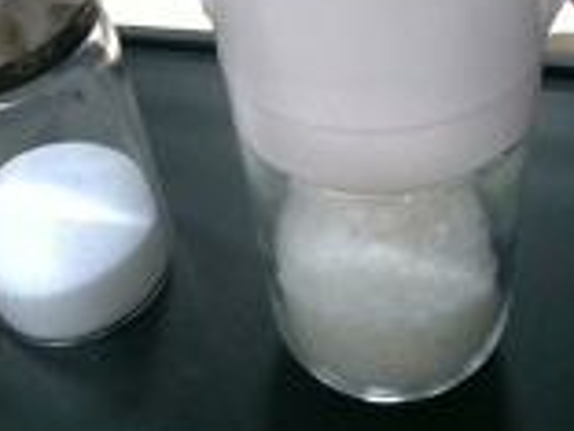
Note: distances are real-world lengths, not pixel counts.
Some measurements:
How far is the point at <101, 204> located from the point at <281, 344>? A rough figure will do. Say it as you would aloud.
sixty-three millimetres

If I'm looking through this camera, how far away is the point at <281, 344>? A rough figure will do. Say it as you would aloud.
two hundred nineteen millimetres

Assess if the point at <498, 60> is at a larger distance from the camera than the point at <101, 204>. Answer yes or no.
no

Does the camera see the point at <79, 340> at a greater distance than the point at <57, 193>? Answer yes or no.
yes

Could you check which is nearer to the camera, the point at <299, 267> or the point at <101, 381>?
the point at <299, 267>

